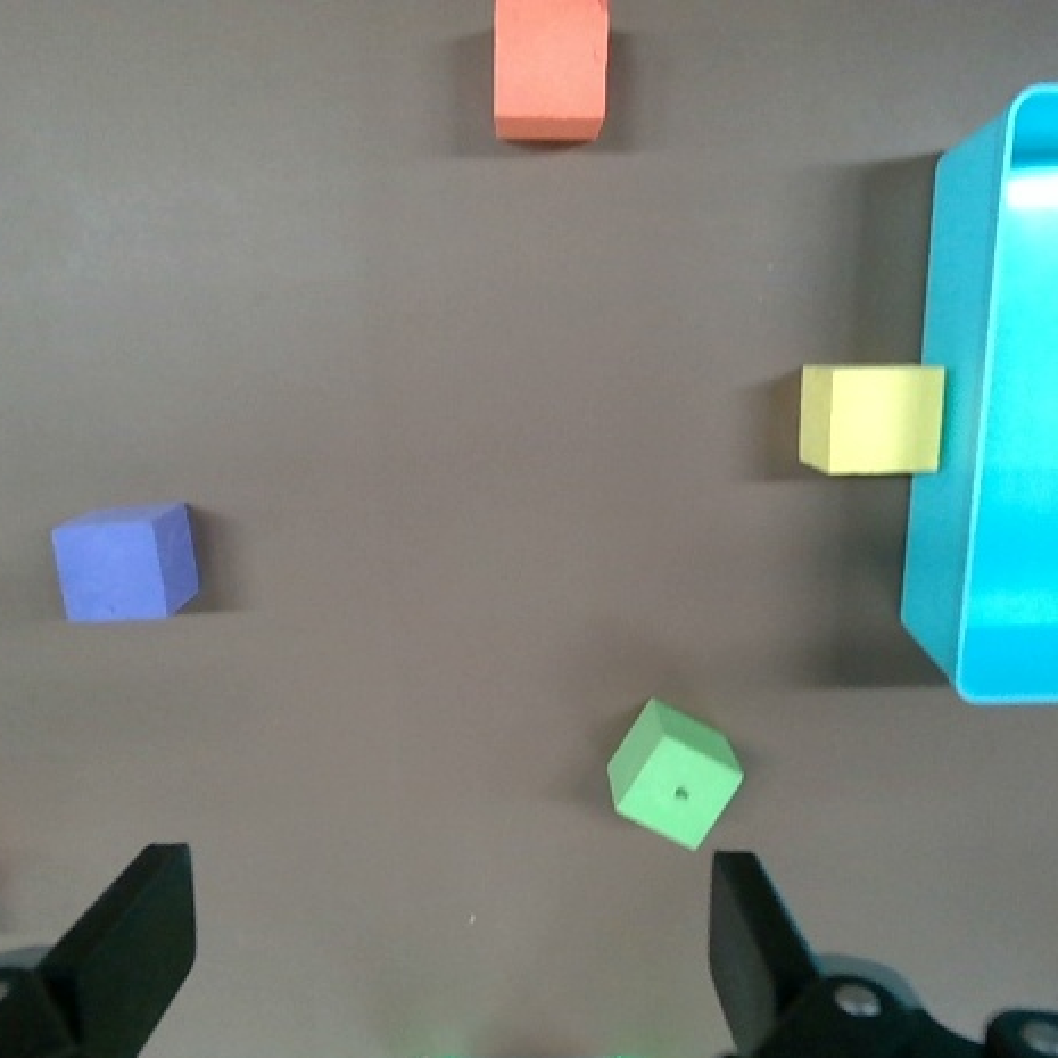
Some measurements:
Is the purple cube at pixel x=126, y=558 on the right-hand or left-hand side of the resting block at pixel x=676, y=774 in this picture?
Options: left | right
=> left
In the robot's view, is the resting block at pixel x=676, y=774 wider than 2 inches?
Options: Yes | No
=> Yes
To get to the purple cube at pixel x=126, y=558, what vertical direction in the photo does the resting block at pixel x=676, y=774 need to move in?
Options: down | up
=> up
